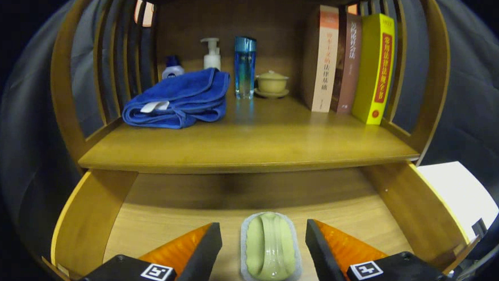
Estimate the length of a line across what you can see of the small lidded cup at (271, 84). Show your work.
Real size ≈ 7.3 cm
Endpoints: (257, 84), (287, 85)
Size in pixels = √((287 - 257)² + (85 - 84)²) = 30 px
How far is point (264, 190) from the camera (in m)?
0.338
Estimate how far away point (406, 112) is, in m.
0.306
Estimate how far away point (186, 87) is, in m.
0.292
